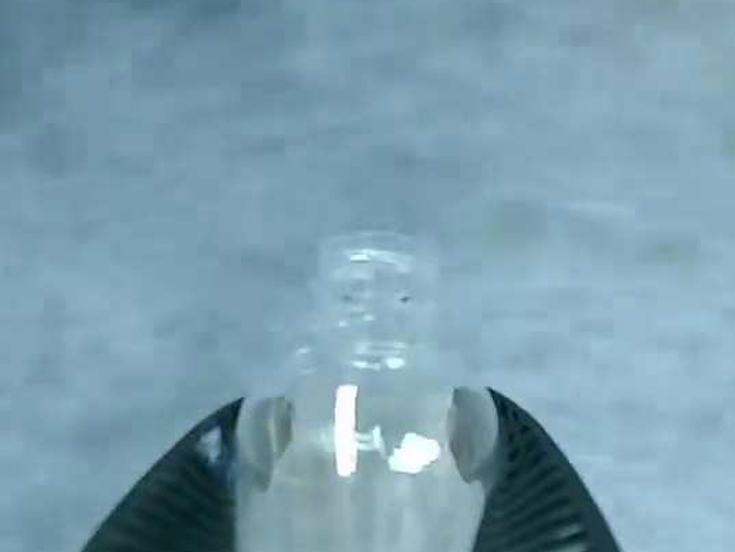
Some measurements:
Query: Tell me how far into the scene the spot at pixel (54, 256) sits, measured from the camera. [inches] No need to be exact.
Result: The range from the camera to the spot at pixel (54, 256) is 5 inches.
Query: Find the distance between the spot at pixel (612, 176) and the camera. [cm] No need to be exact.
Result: In camera coordinates, the spot at pixel (612, 176) has a depth of 12 centimeters.
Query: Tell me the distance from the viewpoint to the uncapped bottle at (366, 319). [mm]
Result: From where the picture was taken, the uncapped bottle at (366, 319) is about 126 millimeters away.
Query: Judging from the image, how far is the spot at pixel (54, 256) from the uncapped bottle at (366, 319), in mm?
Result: The real-world distance between the spot at pixel (54, 256) and the uncapped bottle at (366, 319) is approximately 66 millimeters.
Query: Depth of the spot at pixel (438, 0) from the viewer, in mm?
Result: Seen from the camera, the spot at pixel (438, 0) lies at a depth of 108 millimeters.
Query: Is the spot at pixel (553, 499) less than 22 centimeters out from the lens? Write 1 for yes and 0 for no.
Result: 1
